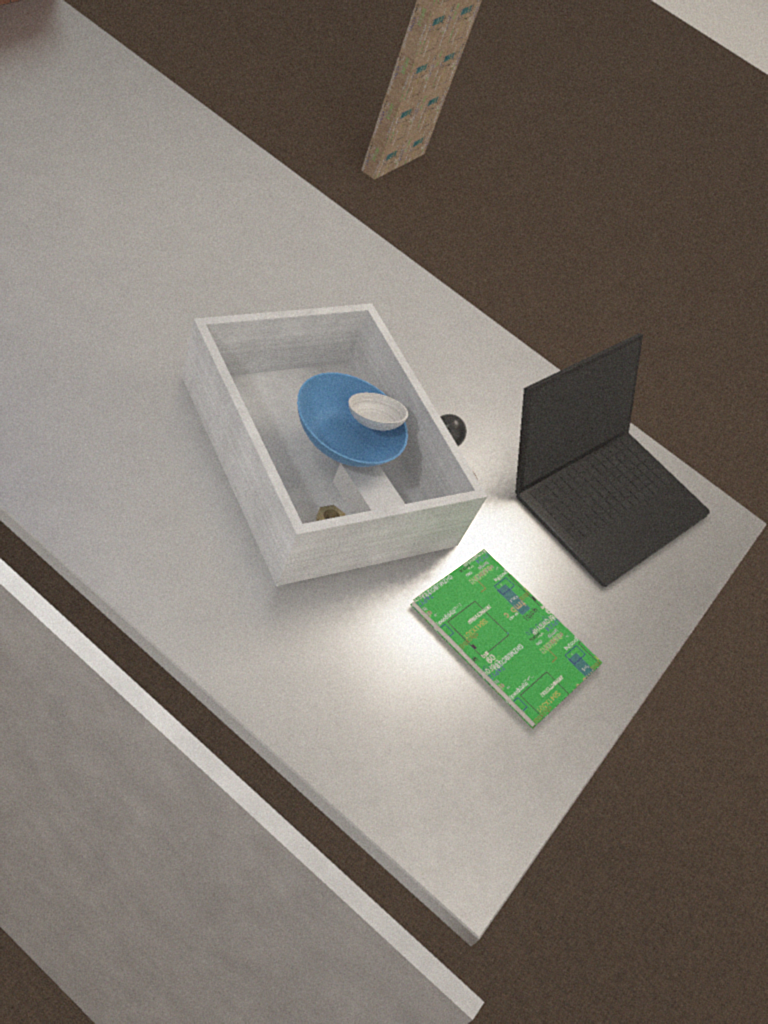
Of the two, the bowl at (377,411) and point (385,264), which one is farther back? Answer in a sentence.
Comparing how far the bowl at (377,411) and point (385,264) are from the camera, the farther is point (385,264).
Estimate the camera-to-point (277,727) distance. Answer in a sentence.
Looking through the camera, point (277,727) is about 4.3 feet away.
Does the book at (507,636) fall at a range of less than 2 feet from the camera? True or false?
False.
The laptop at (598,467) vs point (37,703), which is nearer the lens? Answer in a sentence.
In this photo, of the laptop at (598,467) and point (37,703), the one closer to the camera is point (37,703).
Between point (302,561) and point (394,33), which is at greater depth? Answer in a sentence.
For point (302,561) versus point (394,33), the deeper object is point (394,33).
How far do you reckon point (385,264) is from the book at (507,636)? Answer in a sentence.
The distance from point (385,264) to the book at (507,636) is 2.7 feet.
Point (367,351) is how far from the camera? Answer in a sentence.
The distance from the camera to point (367,351) is 5.6 feet.
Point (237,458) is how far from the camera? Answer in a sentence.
The camera is separated from point (237,458) by 4.9 feet.
